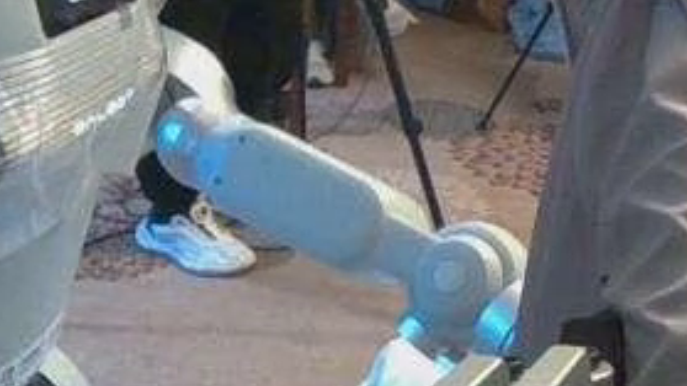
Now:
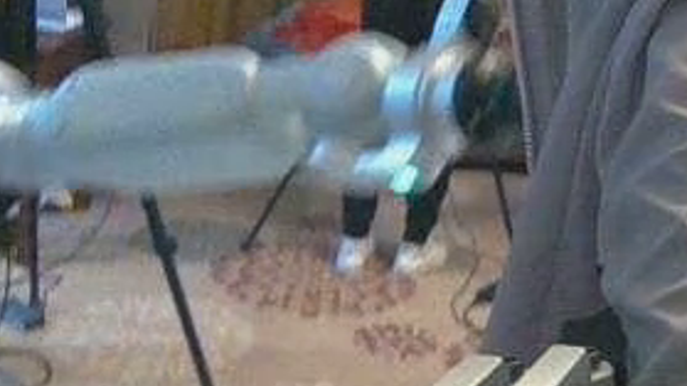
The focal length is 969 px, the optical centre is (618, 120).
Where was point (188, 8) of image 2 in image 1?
out of view
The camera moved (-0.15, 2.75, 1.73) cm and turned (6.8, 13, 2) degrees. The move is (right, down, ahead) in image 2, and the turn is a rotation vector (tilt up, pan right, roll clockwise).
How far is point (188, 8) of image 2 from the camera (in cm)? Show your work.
Same point in image 1: out of view, so can't triangulate
Depth ≈ 472.5 cm
